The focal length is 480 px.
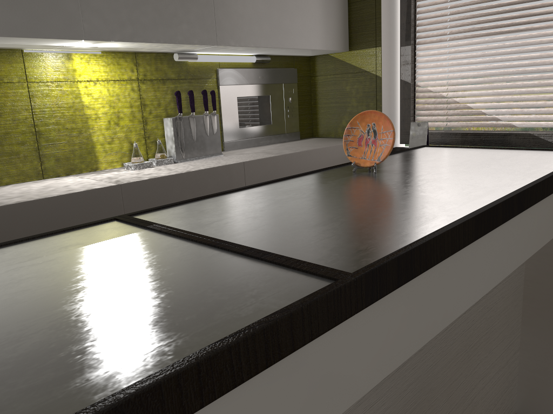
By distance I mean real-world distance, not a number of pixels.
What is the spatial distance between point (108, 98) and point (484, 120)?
2.02 meters

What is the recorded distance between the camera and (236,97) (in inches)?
110

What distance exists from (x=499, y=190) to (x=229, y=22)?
162cm

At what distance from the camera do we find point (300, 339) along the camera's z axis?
58 cm

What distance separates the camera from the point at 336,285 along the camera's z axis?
0.63 metres

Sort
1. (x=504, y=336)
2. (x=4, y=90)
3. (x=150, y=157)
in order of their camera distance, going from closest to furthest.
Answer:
(x=504, y=336) → (x=4, y=90) → (x=150, y=157)

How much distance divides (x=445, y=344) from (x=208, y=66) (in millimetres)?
1920

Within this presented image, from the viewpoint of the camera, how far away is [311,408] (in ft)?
2.05

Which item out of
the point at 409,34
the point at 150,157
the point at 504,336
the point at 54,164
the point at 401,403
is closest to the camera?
the point at 401,403

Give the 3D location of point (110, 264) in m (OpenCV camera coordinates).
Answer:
(-0.27, 0.09, 0.78)

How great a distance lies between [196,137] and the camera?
247 cm

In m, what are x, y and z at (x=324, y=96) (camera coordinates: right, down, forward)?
(0.32, -0.75, 3.22)

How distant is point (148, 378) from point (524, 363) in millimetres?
1973

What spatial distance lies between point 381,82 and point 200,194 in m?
1.42

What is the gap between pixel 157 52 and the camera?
7.84ft

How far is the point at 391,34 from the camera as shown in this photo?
2.92 metres

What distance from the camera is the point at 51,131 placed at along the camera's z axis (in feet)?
6.86

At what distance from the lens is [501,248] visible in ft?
3.53

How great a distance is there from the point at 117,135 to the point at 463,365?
179 cm

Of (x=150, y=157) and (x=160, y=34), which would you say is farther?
(x=150, y=157)

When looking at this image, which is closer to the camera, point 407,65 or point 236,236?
point 236,236

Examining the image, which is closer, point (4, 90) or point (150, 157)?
point (4, 90)

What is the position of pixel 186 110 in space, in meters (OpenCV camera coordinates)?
(-0.48, -0.52, 2.58)
